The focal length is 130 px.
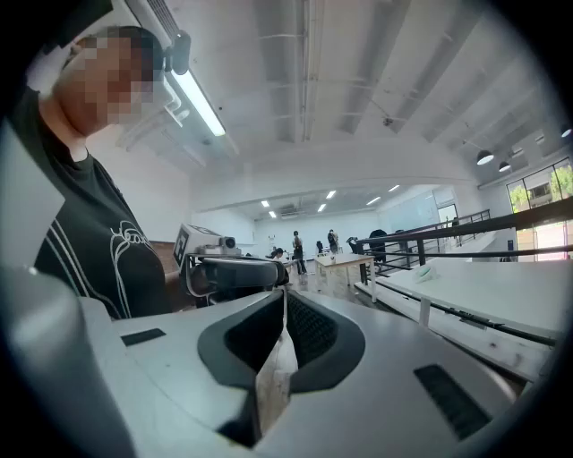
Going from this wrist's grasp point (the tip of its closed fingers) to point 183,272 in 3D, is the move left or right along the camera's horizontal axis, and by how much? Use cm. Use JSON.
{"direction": "left", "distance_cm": 13.8}

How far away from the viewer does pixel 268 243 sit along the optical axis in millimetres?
5490

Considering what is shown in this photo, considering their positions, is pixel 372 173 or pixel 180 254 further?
pixel 372 173

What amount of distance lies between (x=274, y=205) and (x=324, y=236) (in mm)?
2379

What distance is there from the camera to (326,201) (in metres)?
5.380

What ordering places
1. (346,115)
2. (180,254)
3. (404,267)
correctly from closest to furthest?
(180,254), (404,267), (346,115)

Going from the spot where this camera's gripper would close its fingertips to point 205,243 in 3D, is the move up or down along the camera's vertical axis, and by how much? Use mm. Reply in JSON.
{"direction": "up", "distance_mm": 26}

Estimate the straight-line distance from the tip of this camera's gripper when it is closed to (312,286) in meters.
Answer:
3.592

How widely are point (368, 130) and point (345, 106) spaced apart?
1300 mm

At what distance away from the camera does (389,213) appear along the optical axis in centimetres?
501.9

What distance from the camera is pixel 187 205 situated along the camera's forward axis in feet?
9.389

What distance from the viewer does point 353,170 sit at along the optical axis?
2.792 metres

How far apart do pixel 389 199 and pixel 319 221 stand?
336.0cm

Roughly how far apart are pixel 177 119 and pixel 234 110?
101.4 centimetres

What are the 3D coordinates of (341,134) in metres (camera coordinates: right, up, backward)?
(1.383, 2.295, -2.883)

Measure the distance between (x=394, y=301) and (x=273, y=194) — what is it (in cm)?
286.7

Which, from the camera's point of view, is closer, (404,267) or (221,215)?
(404,267)

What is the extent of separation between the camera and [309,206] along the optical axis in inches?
213.87

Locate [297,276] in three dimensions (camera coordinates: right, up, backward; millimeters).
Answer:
(396, -1819, -4608)

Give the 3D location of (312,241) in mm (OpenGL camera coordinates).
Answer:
(1033, -660, -5389)

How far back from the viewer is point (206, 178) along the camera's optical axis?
2.965 m

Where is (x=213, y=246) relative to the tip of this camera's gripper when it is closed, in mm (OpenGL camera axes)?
(-106, 21, -86)

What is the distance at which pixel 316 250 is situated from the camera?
5347 millimetres

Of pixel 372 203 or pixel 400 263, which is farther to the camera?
pixel 372 203

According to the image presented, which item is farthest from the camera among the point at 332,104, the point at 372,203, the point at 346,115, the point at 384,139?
the point at 372,203

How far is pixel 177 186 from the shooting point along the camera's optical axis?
2.534 meters

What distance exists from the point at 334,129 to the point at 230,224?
4439 mm
